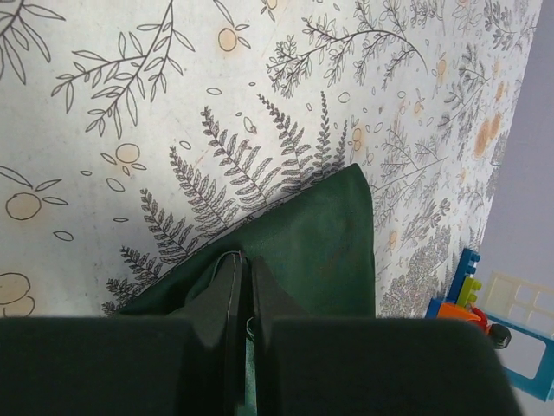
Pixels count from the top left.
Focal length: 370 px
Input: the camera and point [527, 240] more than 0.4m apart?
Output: yes
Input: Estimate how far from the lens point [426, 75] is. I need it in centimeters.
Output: I'd say 26.7cm.
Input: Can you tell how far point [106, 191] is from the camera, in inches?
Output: Close to 4.5in.
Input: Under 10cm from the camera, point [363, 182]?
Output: no
